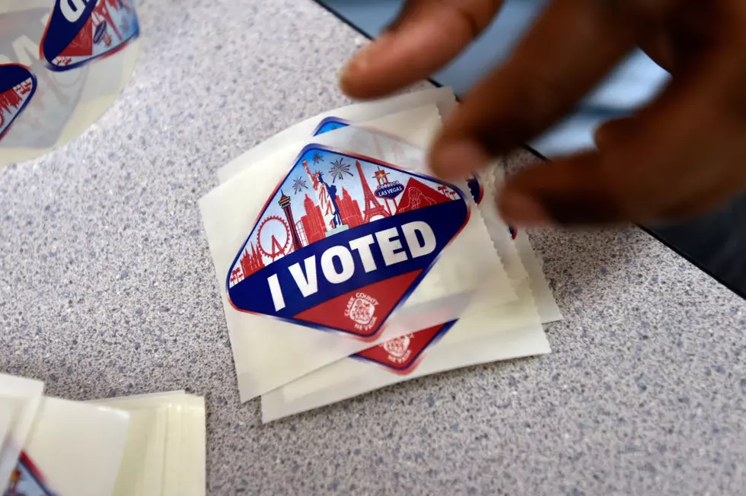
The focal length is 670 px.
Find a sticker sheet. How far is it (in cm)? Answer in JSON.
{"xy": [353, 306], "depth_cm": 14.2}
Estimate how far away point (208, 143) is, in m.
0.165
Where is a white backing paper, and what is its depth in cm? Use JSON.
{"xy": [438, 357], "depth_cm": 13.8}
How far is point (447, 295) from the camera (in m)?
0.141
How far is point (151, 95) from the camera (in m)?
0.172
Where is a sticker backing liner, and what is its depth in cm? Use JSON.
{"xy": [305, 345], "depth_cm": 14.2}
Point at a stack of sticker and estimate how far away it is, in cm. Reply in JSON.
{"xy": [367, 259], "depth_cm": 14.4}
